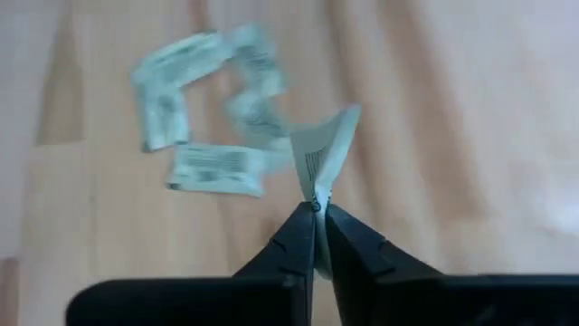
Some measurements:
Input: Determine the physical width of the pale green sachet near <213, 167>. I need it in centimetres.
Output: 3.1 cm
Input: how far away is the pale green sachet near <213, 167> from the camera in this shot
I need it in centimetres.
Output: 19.3 cm
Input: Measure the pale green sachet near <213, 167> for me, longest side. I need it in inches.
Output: 2.3 in
